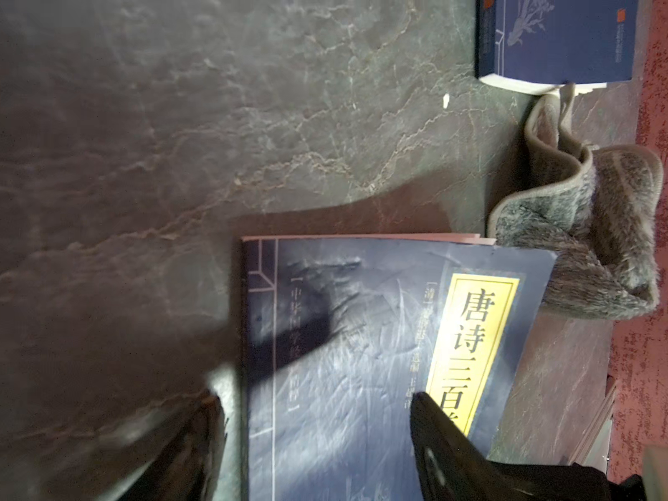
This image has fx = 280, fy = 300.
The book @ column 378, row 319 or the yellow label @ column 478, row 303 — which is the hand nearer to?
The book.
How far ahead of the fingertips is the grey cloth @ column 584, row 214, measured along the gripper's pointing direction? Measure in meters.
About 0.115 m.
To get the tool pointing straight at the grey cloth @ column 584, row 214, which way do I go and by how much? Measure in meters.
Right: 0.178 m, up: 0.022 m.
